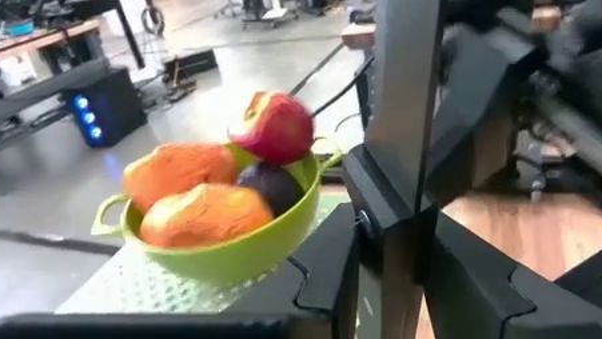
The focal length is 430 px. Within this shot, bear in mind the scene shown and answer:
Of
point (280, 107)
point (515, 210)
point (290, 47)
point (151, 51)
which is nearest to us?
point (280, 107)

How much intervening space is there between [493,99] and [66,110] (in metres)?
4.218

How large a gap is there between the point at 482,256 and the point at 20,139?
4.176 m

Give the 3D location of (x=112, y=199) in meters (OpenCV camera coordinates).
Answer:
(-0.142, 0.023, 0.348)

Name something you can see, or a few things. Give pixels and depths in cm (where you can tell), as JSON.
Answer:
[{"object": "red apple", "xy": [276, 126], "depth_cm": 33.0}, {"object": "knife", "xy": [386, 295]}]

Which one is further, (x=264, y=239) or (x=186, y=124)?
(x=186, y=124)

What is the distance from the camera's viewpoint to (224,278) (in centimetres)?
30.8

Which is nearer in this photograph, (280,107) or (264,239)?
(264,239)

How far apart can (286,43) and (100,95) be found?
2.313 meters

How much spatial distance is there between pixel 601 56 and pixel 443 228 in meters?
0.080

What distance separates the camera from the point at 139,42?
4334 millimetres

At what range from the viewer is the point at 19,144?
150.99 inches

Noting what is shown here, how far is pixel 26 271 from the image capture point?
219.8cm

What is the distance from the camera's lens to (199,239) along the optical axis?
11.35 inches

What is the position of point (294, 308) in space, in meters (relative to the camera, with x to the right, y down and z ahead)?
(-0.001, 0.019, 0.061)

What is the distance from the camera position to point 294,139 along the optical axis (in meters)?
0.339

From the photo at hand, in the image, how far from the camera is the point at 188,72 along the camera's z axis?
465.2 centimetres

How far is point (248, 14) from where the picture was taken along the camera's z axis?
18.234ft
